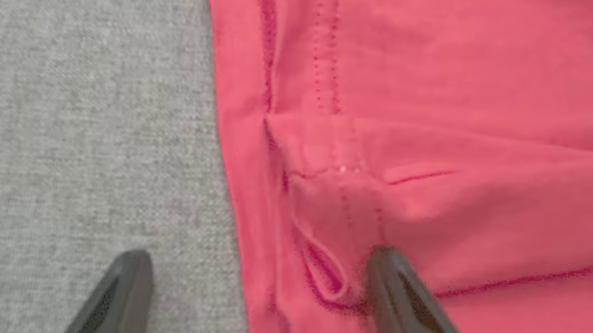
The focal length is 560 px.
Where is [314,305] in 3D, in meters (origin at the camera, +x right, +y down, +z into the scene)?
(0.003, 0.025, 0.097)

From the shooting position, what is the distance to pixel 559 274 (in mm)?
114

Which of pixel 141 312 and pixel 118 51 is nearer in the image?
pixel 141 312

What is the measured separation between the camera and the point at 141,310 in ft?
0.289

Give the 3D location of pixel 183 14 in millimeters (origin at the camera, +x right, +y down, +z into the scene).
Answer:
(-29, -39, 145)

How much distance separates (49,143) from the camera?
0.369 feet

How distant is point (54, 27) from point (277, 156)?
0.066 metres

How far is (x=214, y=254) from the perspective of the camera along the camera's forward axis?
0.105 meters

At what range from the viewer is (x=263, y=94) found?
5.02 inches

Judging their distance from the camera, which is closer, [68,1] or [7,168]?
[7,168]

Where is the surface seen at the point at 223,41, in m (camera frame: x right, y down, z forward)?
(-0.018, -0.030, 0.136)

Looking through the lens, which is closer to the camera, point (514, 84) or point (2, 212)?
point (2, 212)

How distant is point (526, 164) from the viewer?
4.70 inches

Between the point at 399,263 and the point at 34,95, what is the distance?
8.5 centimetres

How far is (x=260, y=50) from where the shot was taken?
13.5cm

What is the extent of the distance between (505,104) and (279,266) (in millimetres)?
76

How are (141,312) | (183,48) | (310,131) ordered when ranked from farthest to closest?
(183,48)
(310,131)
(141,312)

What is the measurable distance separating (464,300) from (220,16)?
0.088 meters

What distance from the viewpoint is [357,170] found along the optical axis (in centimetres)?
10.8

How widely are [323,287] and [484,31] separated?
9.7cm

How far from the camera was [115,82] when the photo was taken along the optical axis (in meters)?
0.126

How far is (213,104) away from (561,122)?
0.084m

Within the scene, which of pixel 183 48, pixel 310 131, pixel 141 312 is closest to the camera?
pixel 141 312
